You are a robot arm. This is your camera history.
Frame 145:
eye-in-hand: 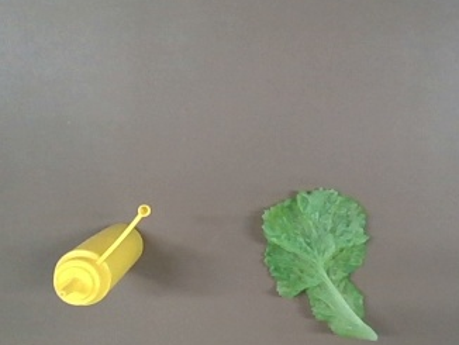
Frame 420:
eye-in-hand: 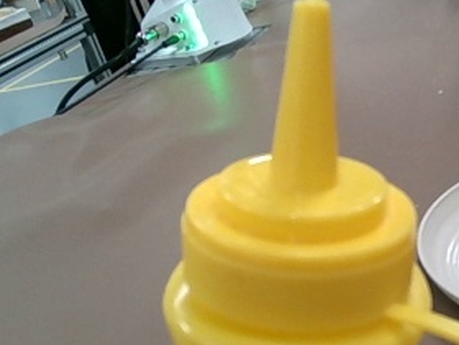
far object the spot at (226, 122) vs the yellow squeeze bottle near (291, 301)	the spot at (226, 122)
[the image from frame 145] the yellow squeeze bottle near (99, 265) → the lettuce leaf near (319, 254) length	22.9cm
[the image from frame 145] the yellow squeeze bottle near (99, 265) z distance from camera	45.0cm
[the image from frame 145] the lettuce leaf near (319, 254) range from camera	56.3cm
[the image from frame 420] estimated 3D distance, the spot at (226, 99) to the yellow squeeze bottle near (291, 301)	82.7cm
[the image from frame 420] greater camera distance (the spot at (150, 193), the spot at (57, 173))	the spot at (57, 173)
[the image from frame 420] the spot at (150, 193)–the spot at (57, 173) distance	18.9cm
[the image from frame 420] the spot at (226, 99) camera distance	90.7cm
